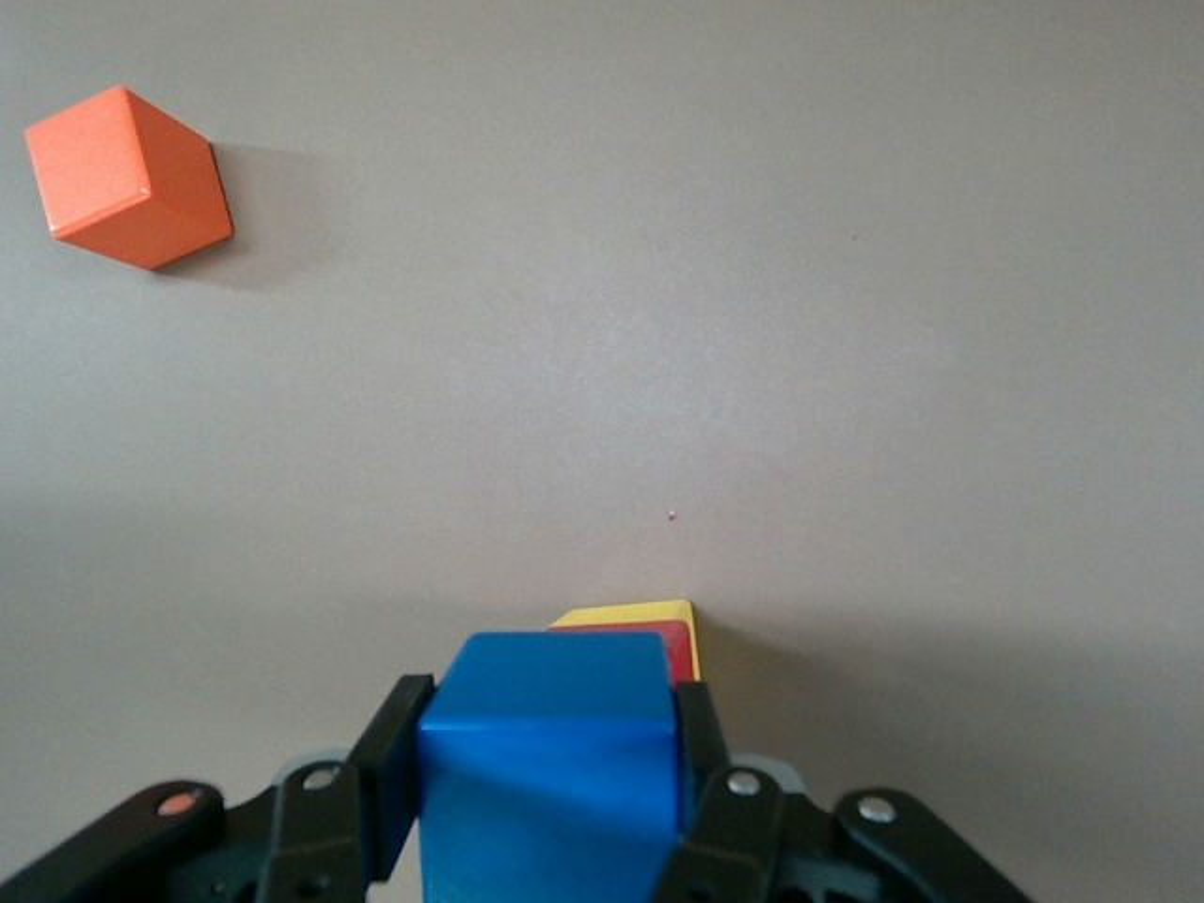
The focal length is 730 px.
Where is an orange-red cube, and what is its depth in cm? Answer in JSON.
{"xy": [126, 177], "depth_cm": 28.8}
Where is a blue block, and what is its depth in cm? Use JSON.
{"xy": [546, 728], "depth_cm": 13.7}
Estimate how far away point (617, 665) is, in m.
0.163
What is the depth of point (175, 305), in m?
0.339
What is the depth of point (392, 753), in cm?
12.7
